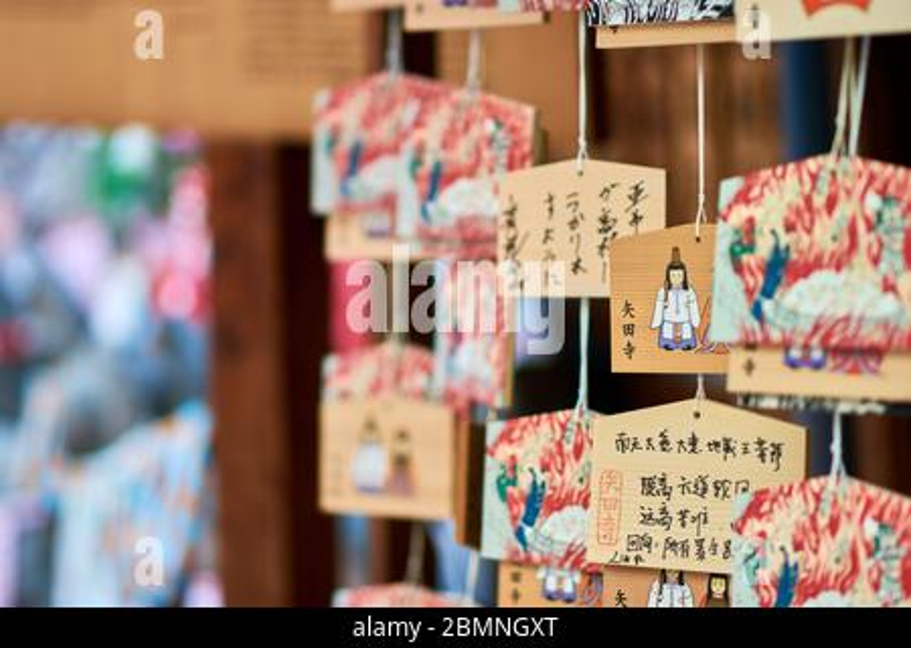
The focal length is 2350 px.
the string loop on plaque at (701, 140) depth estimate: 102.0 centimetres.
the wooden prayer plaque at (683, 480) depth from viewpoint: 101.3 centimetres.
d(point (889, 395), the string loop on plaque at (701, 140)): 14.2 centimetres.
